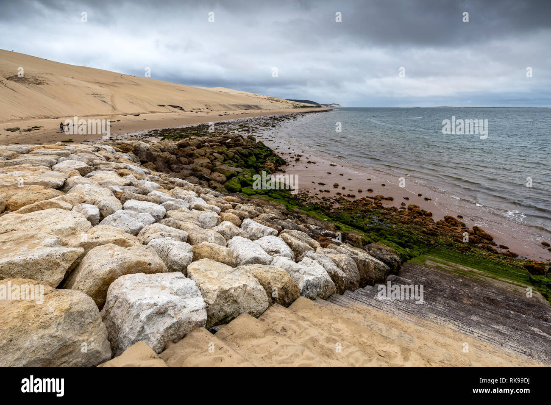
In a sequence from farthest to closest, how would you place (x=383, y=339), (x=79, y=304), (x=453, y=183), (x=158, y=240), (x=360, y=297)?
(x=453, y=183)
(x=360, y=297)
(x=158, y=240)
(x=383, y=339)
(x=79, y=304)

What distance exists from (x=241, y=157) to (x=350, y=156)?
12199 mm

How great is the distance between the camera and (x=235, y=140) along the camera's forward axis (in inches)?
915

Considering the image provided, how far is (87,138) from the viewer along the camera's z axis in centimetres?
2452

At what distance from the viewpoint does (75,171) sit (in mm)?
8133

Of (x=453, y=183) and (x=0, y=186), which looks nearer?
(x=0, y=186)

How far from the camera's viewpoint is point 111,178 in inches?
346

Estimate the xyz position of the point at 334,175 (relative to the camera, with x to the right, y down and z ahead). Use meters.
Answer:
(4.35, -1.99, 19.09)

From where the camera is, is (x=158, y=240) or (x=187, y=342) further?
(x=158, y=240)

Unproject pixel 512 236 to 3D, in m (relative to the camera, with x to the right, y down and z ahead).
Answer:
(10.21, 1.47, 11.09)

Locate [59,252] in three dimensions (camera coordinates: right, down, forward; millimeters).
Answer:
(-3187, 734, 3797)

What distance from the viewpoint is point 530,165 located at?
23172 mm

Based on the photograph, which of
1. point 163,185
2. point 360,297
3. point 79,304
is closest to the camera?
point 79,304

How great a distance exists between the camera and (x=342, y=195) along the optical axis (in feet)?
49.7

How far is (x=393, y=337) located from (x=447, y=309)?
271cm

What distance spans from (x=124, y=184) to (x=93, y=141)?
57.7 feet

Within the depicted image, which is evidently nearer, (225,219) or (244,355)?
(244,355)

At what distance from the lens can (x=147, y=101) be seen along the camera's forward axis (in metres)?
58.9

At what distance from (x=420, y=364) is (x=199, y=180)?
40.4ft

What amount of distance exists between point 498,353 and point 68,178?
1114 cm

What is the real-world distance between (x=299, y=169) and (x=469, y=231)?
1213 centimetres

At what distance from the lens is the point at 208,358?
291 centimetres

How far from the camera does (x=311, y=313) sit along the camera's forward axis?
4.59m
